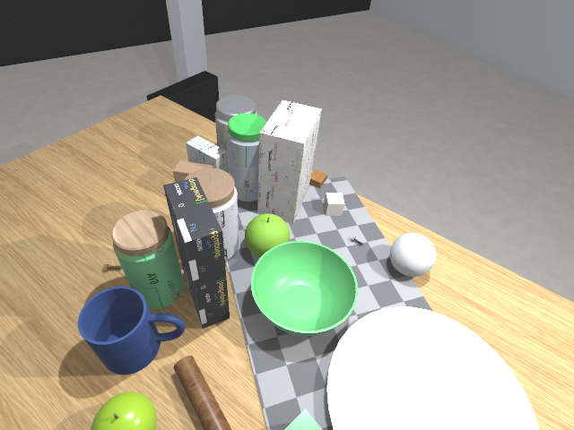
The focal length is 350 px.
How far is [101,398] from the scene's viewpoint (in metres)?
0.401

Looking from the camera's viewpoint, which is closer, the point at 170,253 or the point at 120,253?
the point at 120,253

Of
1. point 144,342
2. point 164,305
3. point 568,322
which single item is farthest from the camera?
point 568,322

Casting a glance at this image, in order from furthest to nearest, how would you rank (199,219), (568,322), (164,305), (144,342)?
(568,322) > (164,305) > (144,342) > (199,219)

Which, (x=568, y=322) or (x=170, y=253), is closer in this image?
(x=170, y=253)

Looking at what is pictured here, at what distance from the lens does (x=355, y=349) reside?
0.448 meters

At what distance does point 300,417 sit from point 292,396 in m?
0.058

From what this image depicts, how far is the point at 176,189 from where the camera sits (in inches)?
15.14

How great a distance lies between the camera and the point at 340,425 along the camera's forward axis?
0.384 m

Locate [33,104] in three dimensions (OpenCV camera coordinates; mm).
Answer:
(-1609, -703, 2227)

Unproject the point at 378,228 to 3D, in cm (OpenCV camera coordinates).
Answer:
(16.0, 2.4, 61.5)

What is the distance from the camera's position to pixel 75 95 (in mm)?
2340

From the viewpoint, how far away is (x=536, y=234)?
176.8cm

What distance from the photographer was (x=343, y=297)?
1.586ft

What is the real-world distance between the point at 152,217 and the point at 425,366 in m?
0.390

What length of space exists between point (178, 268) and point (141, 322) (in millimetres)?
100

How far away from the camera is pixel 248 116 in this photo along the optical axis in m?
0.564

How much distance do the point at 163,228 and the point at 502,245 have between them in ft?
5.757

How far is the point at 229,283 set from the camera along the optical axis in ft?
1.700

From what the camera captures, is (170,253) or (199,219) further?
(170,253)

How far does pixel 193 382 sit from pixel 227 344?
6.9 centimetres

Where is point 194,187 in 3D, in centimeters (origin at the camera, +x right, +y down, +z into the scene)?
(-10.3, -3.0, 38.9)

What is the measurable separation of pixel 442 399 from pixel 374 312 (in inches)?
4.96
